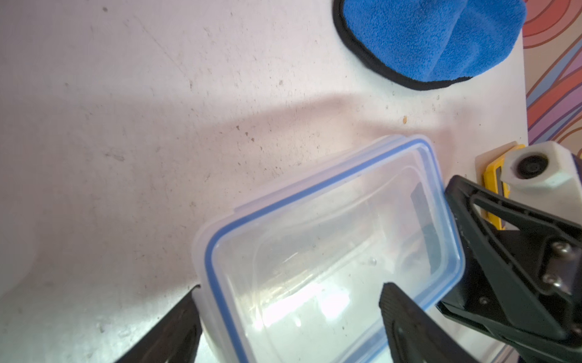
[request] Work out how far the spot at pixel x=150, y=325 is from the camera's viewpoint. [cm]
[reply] 11 cm or so.
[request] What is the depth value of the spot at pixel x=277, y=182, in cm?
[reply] 14 cm, roughly.
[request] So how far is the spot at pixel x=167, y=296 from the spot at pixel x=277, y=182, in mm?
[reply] About 87 mm.
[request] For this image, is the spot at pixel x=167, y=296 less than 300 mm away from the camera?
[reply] yes
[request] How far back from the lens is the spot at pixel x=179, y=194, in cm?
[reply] That's 12 cm.
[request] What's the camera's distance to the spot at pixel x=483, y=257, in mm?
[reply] 123 mm, roughly.
